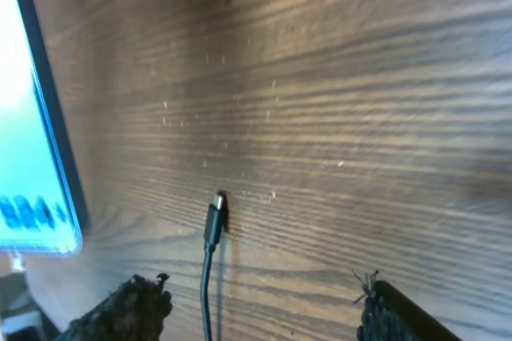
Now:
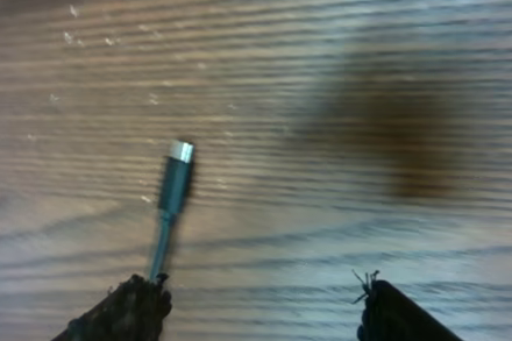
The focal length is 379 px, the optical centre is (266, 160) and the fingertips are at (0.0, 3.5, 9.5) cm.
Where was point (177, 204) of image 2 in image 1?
[214, 237]
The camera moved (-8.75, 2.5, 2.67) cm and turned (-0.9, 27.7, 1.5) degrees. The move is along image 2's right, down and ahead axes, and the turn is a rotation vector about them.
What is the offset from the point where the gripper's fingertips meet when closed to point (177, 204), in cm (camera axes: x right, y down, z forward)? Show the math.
Same point in image 1: (214, 237)
Lens distortion: small
Corrected for the turn = (214, 237) rotated by (0.9, -27.7, -1.5) degrees = (-1, 251)
Parallax in x = -1 - 177 = -178 px
Pixels from centre = -1 - 266 = -267 px
Depth = (focal length * move right - pixels from centre * move ahead) / parallax = (379 * (-8.75) - (-267) * 2.67) / (-178) = (-3316.25 - (-712.89)) / (-178) = -2603.36 / (-178) = 14.6 cm
Right of the camera = (x - centre x) * depth / focal length = (177 - 266) * 14.6 / 379 = -3.4 cm
Down from the camera = (y - centre y) * depth / focal length = (204 - 160) * 14.6 / 379 = 1.7 cm
Offset = (right, down, depth) - fingertips = (-3.4, 1.7, 14.6) - (0.0, 3.5, 9.5) = (-3.4, -1.8, 5.1) cm
Between the fingers? no
